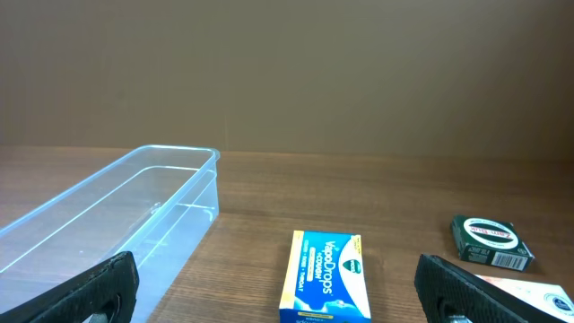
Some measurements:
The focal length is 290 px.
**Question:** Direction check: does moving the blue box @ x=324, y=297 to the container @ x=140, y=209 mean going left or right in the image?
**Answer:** Left

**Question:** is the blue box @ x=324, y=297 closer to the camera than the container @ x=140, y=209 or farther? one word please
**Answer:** Closer

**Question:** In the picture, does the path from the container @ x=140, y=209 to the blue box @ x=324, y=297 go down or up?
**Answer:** Down

